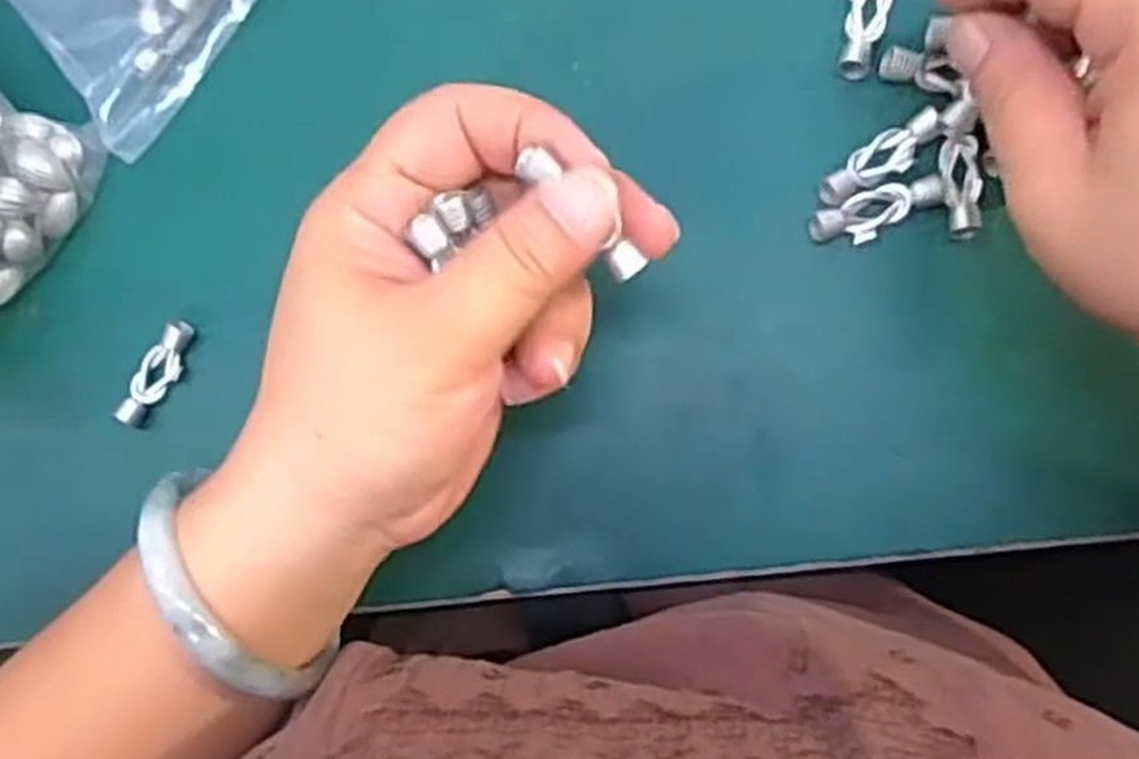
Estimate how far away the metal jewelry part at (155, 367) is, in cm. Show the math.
Opposite edges: (192, 325), (121, 424)
Real span ≈ 4.0 cm
Apparent span = √((192 − 121)² + (424 − 325)²) = 122 px
Focal length ≈ 1010 px
Depth = focal length × real span / apparent span = 1010 × 4.0 / 122 = 33.1 cm
